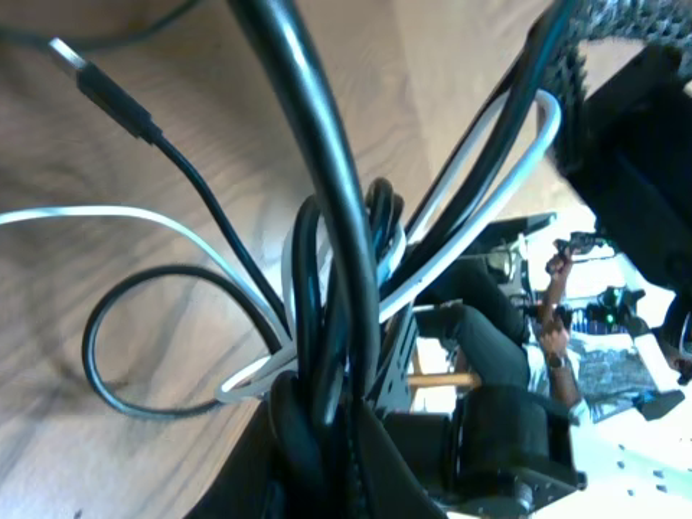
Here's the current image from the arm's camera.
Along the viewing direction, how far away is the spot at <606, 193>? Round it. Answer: Approx. 0.17 metres
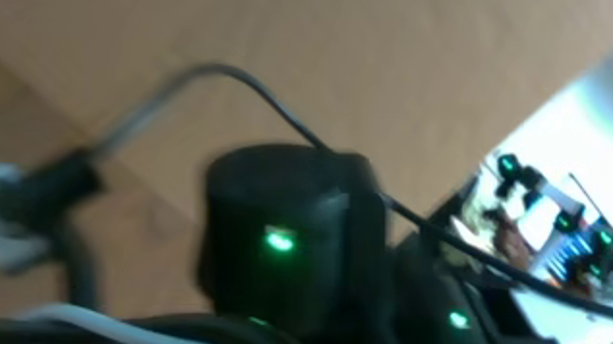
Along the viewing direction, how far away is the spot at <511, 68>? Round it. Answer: Approx. 0.82 metres
